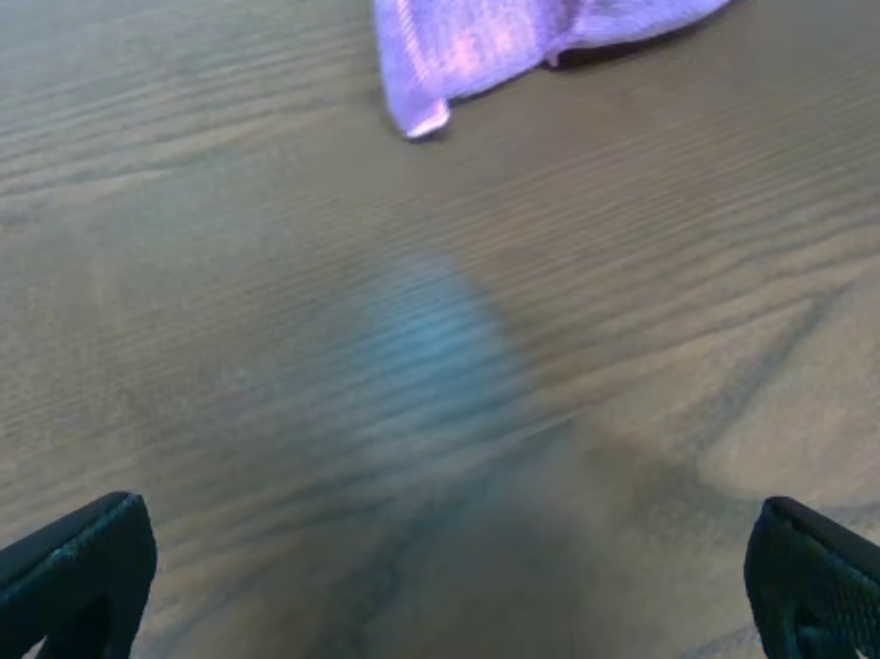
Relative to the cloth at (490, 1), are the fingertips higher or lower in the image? lower
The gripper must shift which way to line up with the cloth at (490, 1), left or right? right
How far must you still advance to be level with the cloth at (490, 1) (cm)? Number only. 26.2
